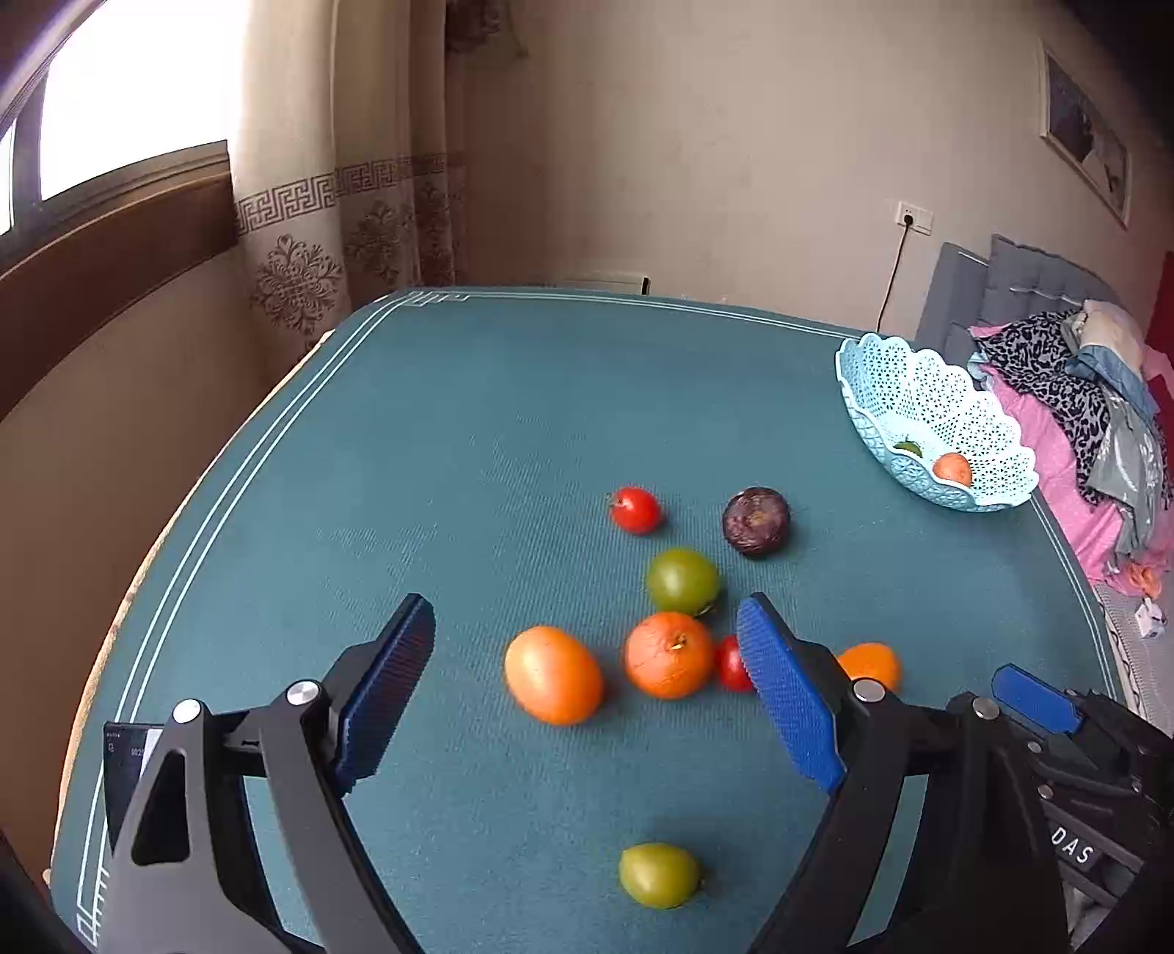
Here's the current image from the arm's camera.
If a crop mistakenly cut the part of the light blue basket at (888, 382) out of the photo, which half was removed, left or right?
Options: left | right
right
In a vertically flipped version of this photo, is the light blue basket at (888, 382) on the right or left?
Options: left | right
right
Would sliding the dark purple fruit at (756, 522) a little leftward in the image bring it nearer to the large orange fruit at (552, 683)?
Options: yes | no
yes
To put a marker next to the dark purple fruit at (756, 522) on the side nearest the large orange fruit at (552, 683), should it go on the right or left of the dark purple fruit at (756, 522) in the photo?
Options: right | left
left
